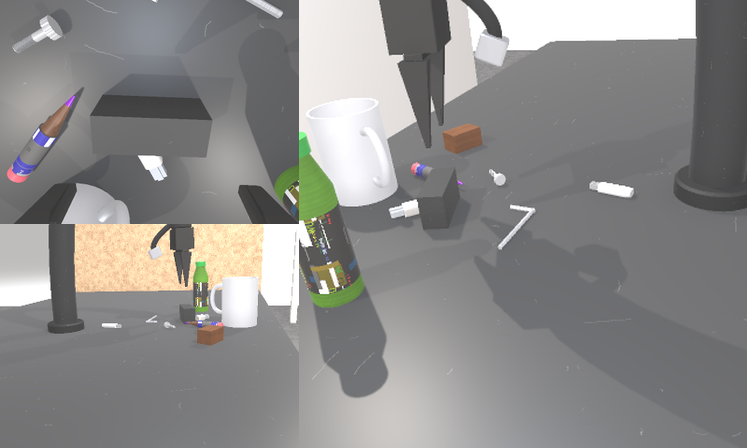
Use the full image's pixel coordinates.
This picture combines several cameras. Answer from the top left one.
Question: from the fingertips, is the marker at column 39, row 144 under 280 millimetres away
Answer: Yep

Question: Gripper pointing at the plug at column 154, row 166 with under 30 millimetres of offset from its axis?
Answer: Nope

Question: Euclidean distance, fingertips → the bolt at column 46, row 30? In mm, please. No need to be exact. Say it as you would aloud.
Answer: One hundred eighteen millimetres

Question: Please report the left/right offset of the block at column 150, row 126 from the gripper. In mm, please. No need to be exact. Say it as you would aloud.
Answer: Left by four millimetres

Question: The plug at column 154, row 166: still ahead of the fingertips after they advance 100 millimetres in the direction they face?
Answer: Nope

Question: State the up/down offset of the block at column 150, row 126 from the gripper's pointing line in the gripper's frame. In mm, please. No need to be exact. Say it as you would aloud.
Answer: Up by one millimetre

